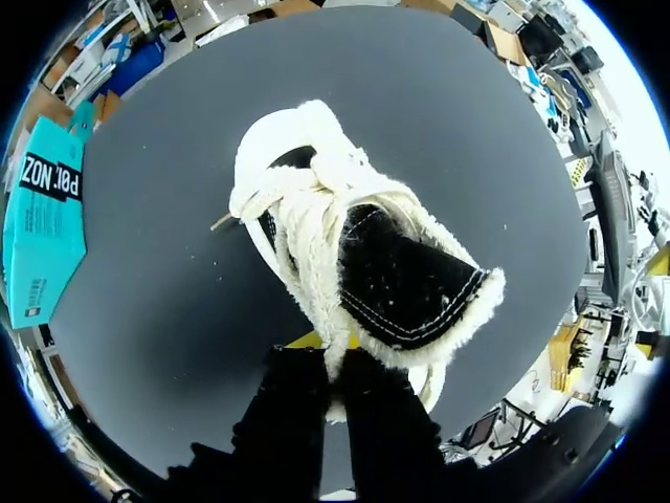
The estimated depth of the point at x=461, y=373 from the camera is 19.5 cm.
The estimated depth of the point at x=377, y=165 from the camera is 19.6 cm.
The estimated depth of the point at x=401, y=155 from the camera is 19.9 cm.
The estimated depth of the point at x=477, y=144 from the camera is 21.3 cm.
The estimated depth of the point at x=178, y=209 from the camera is 17.4 cm.
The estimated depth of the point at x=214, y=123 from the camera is 18.2 cm.
